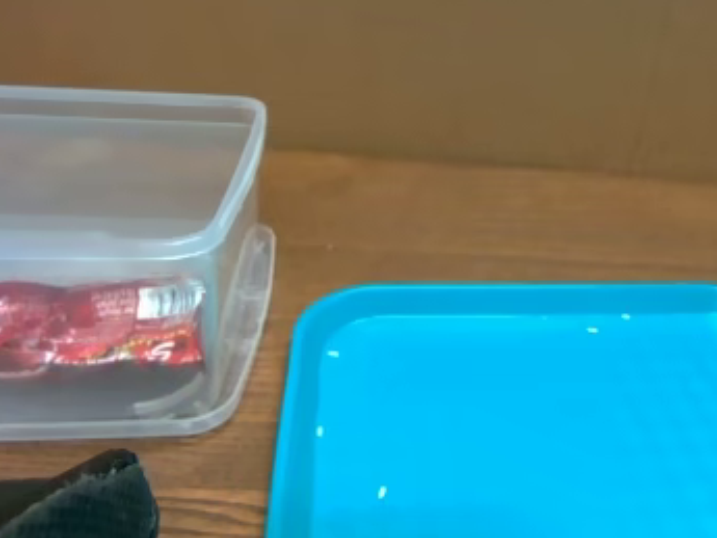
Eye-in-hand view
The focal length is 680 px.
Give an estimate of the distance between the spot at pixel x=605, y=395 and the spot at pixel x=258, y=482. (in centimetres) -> 18 cm
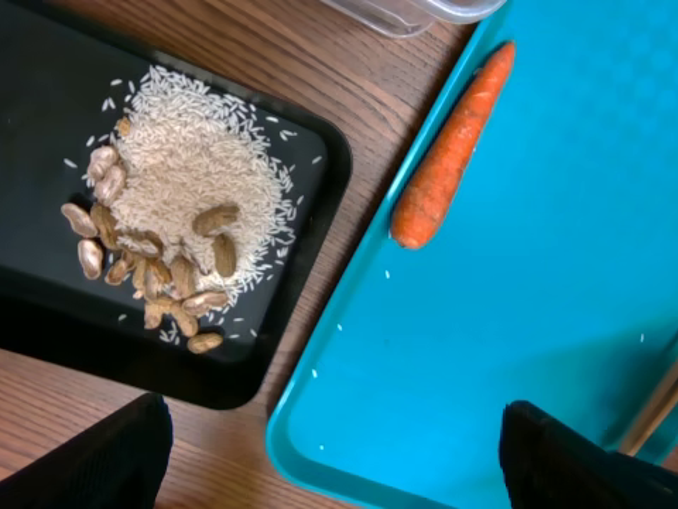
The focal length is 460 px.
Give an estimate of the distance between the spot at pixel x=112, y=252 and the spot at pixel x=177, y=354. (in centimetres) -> 8 cm
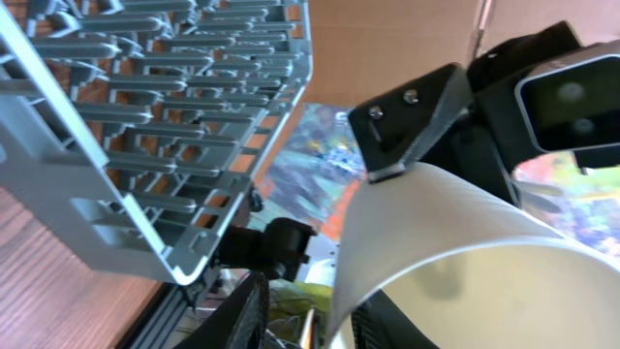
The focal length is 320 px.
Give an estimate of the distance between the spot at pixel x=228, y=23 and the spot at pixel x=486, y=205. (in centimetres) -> 40 cm
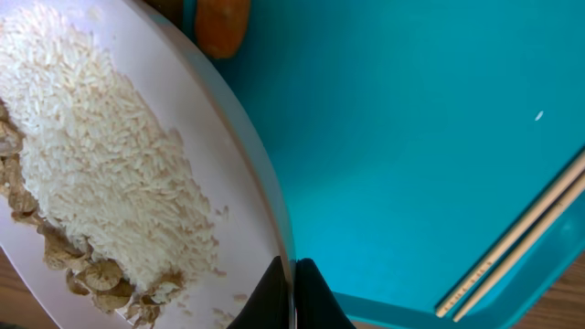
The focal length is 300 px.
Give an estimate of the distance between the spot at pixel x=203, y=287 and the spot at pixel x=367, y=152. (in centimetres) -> 14 cm
